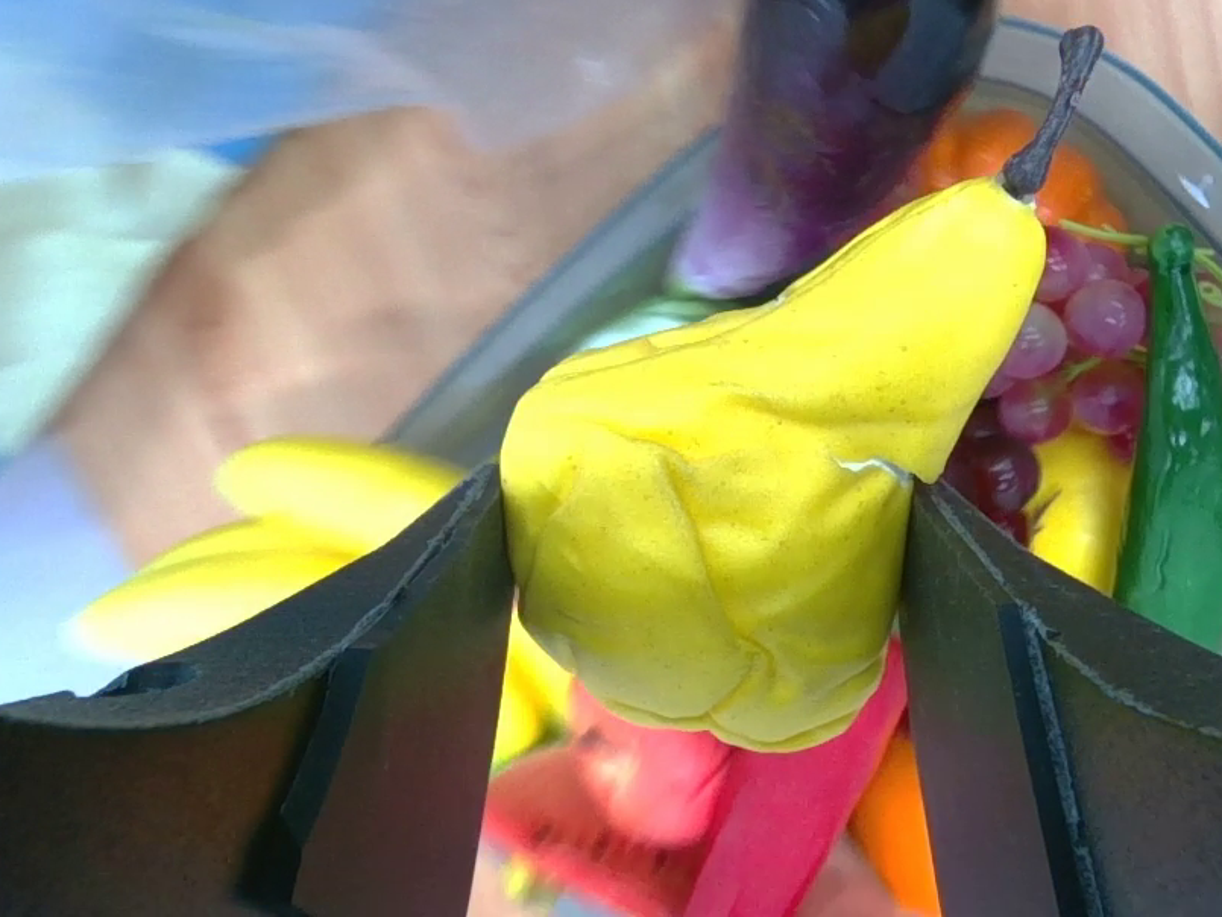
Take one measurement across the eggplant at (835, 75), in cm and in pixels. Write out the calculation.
Physical size ≈ 4.2 cm
Edge pixels: (739, 49), (951, 107)
Size in pixels = √((951 − 739)² + (107 − 49)²) = 220 px
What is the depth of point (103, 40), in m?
0.289
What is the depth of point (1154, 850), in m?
0.062
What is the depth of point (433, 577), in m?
0.101
